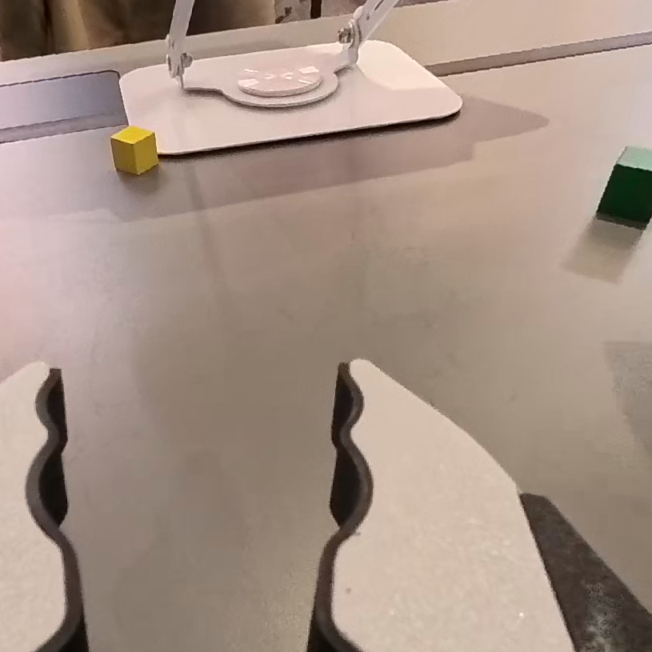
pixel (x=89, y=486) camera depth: 8.3 in.
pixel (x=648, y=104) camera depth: 19.6 in.
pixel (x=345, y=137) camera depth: 17.7 in.
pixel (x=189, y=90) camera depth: 19.7 in.
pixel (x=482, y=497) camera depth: 3.6 in.
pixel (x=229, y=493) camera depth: 8.5 in.
